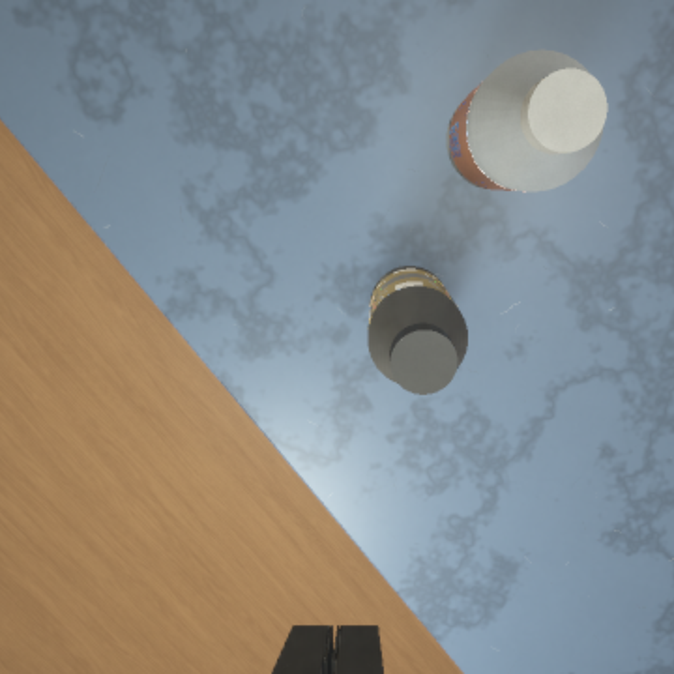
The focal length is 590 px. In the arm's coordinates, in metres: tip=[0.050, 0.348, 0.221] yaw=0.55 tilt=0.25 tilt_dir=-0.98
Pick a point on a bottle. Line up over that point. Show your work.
Bottle: at (416, 339)
Going straight down, the gripper lands at: (364, 339)
Error right in the picture ≈ 0.026 m
Error up in the picture ≈ 0.035 m
Picture right, in the arm's axes = (cos(yaw), sin(yaw)) = (cos(0.55), sin(0.55)) = (0.853, 0.523)
Picture up, in the arm's axes = (-sin(yaw), cos(yaw)) = (-0.523, 0.853)
Move = error right * picture right + error up * picture up = 0.026 * (0.853, 0.523) + 0.035 * (-0.523, 0.853) = (0.004, 0.043) m
Goal = tip + move = (0.050, 0.348) + (0.004, 0.043) = (0.054, 0.391) m
Length of the move = sqrt(0.004^2 + 0.043^2) = 0.043 m
Lined up before the move (within 0.02 m)? 0.043 >= 0.02, so no
